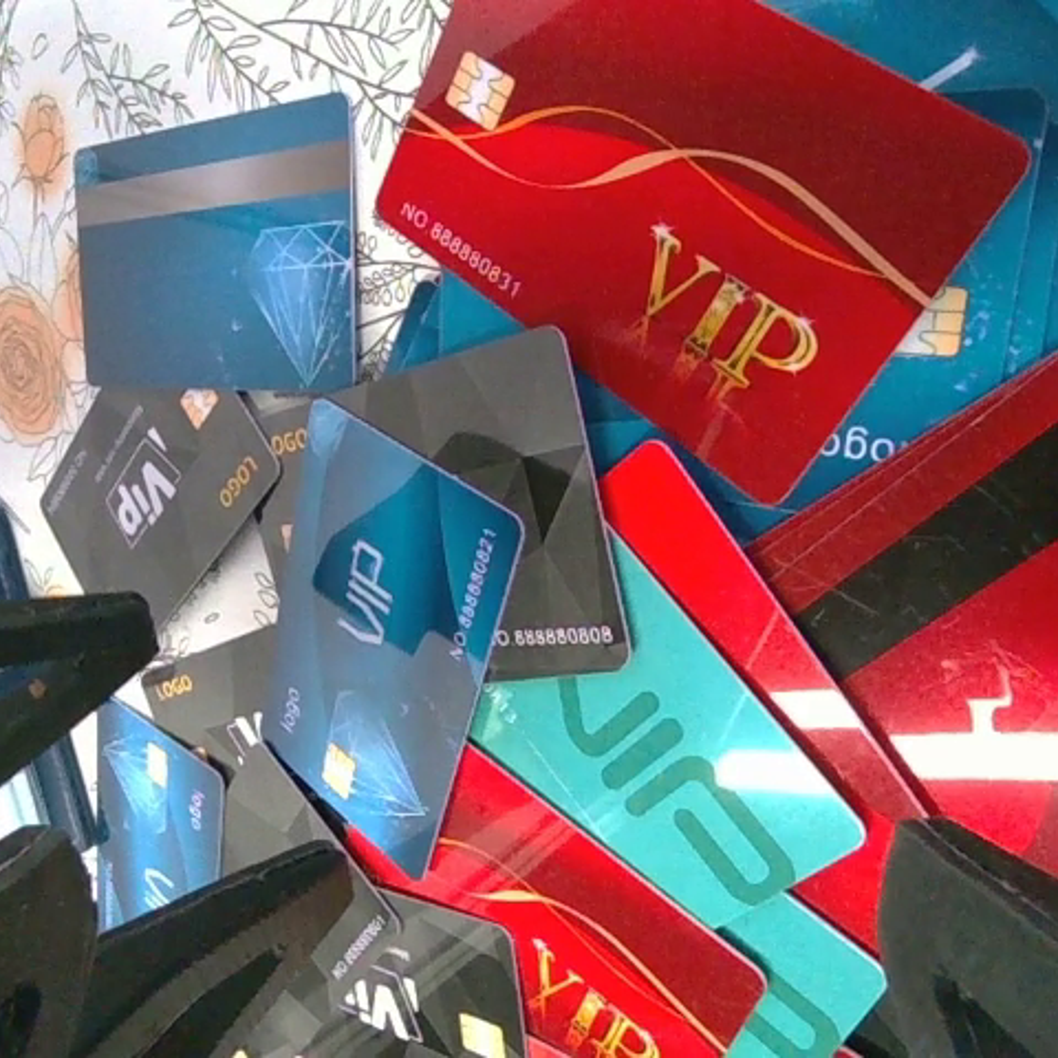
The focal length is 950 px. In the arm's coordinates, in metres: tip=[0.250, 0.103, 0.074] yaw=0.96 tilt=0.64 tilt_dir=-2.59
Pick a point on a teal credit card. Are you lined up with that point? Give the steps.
Teal credit card: pixel (649, 748)
Going straight down, the gripper lands at: (718, 696)
Error right in the image ≈ -0.012 m
Error up in the image ≈ -0.012 m
Image right, in the arm's axes = (cos(yaw), sin(yaw)) = (cos(0.96), sin(0.96)) = (0.574, 0.819)
Image up, in the arm's axes = (-sin(yaw), cos(yaw)) = (-0.819, 0.574)
Move = error right * image right + error up * image up = -0.012 * (0.574, 0.819) + (-0.012) * (-0.819, 0.574) = (0.003, -0.017) m
Target = tip + move = (0.250, 0.103) + (0.003, -0.017) = (0.253, 0.086) m
Length of the move = sqrt(0.003^2 + (-0.017)^2) = 0.017 m
Lined up (within 0.02 m)? 0.017 < 0.02, so yes
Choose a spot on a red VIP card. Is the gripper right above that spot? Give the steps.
Red VIP card: pixel (662, 155)
Going straight down, the gripper lands at: (718, 696)
Error right in the image ≈ -0.011 m
Error up in the image ≈ 0.077 m
Image right, in the arm's axes = (cos(yaw), sin(yaw)) = (cos(0.96), sin(0.96)) = (0.574, 0.819)
Image up, in the arm's axes = (-sin(yaw), cos(yaw)) = (-0.819, 0.574)
Move = error right * image right + error up * image up = -0.011 * (0.574, 0.819) + 0.077 * (-0.819, 0.574) = (-0.069, 0.035) m
Target = tip + move = (0.250, 0.103) + (-0.069, 0.035) = (0.181, 0.138) m
Length of the move = sqrt((-0.069)^2 + 0.035^2) = 0.077 m
Lined up (within 0.02 m)? 0.077 >= 0.02, so no
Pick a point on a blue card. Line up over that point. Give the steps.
Blue card: pixel (214, 199)
Going straight down, the gripper lands at: (718, 696)
Error right in the image ≈ -0.111 m
Error up in the image ≈ 0.081 m
Image right, in the arm's axes = (cos(yaw), sin(yaw)) = (cos(0.96), sin(0.96)) = (0.574, 0.819)
Image up, in the arm's axes = (-sin(yaw), cos(yaw)) = (-0.819, 0.574)
Move = error right * image right + error up * image up = -0.111 * (0.574, 0.819) + 0.081 * (-0.819, 0.574) = (-0.130, -0.044) m
Target = tip + move = (0.250, 0.103) + (-0.130, -0.044) = (0.120, 0.059) m
Length of the move = sqrt((-0.130)^2 + (-0.044)^2) = 0.137 m
Lined up before the move (within 0.02 m)? 0.137 >= 0.02, so no
